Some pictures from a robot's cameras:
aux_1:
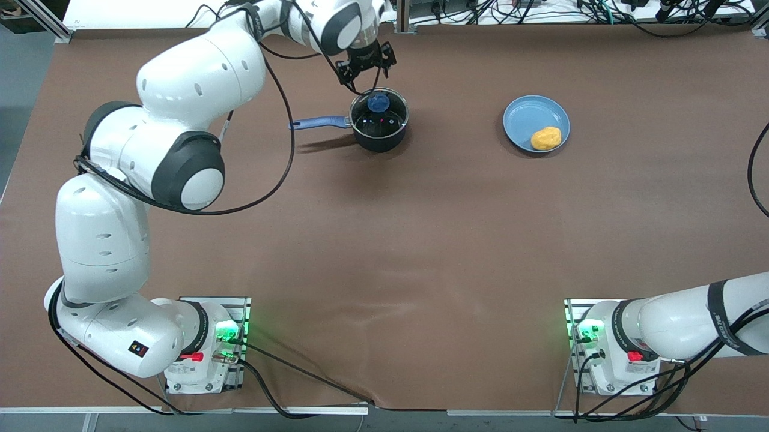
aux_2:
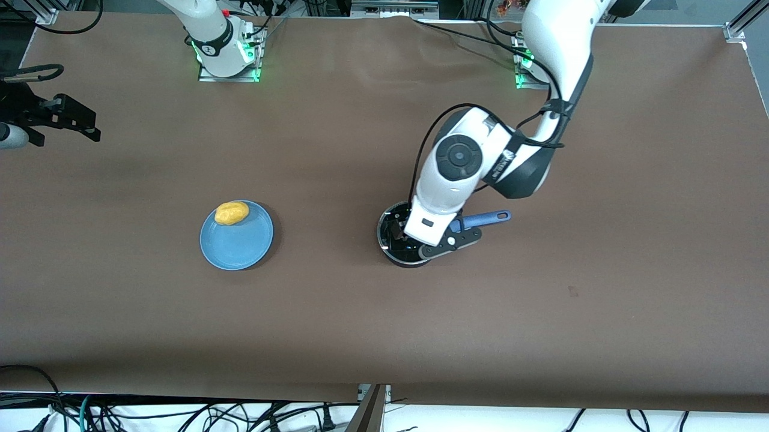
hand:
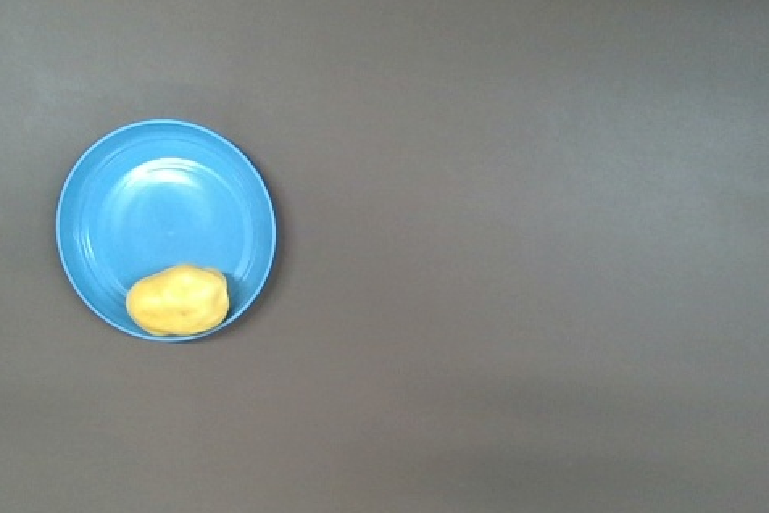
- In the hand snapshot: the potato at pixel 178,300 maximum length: 0.090 metres
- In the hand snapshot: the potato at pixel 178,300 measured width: 0.061 metres
